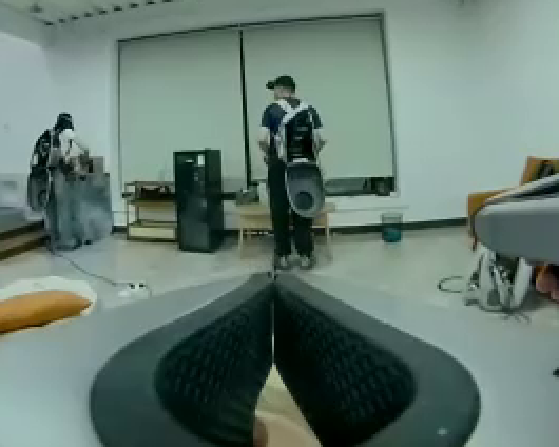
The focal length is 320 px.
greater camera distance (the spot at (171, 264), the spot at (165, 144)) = spot at (165, 144)
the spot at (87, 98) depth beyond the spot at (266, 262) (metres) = 0.56
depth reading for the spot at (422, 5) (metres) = 3.24
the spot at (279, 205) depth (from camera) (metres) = 2.99
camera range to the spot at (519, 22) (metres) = 2.42
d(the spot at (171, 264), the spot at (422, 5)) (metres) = 4.33
